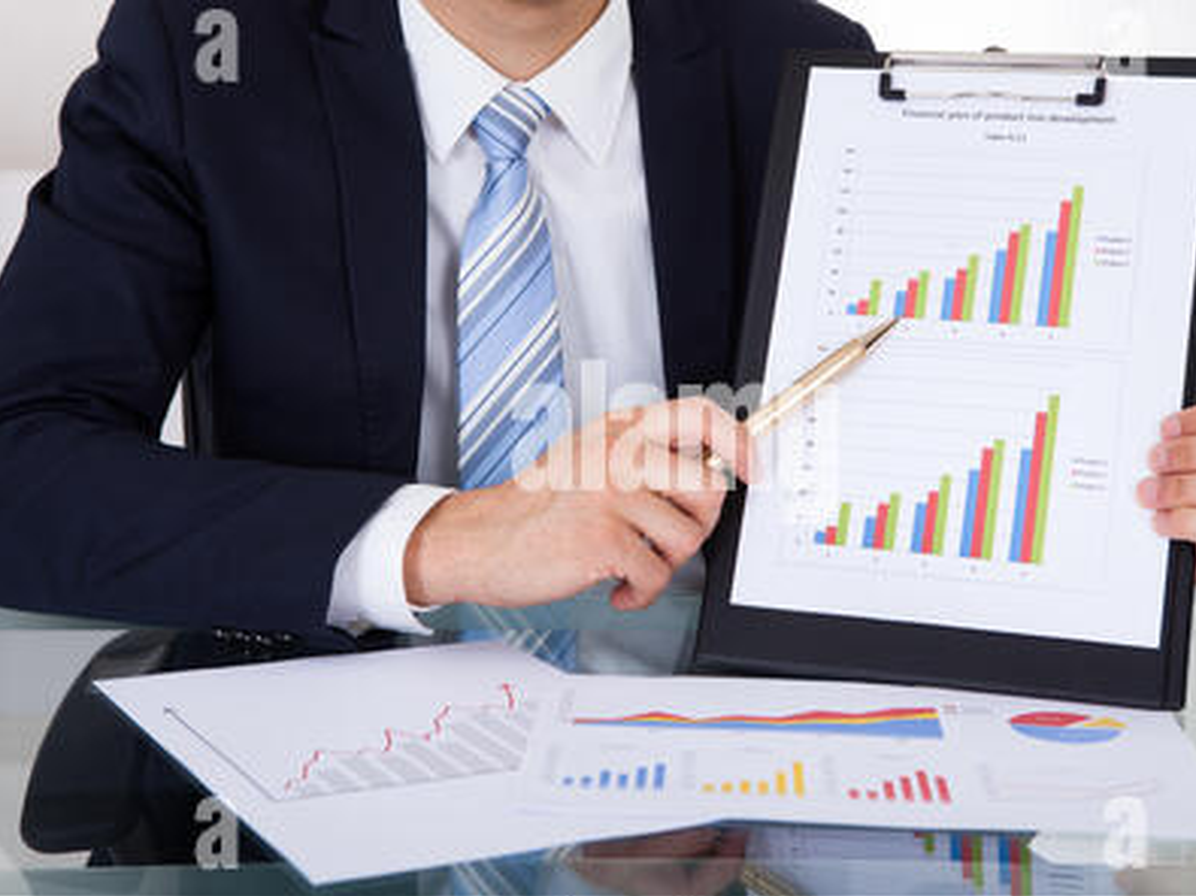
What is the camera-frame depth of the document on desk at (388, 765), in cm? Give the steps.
Edges: (101, 685), (675, 822)
Physical span across the line of sight ≈ 31.3 cm
Span in pixels = √((675 - 101)² + (822 - 685)²) = 590 px
Focal length ≈ 1450 px
Distance from the camera = focal length · physical span / span in pixels = 1450 · 31.3 / 590 = 76.9 cm
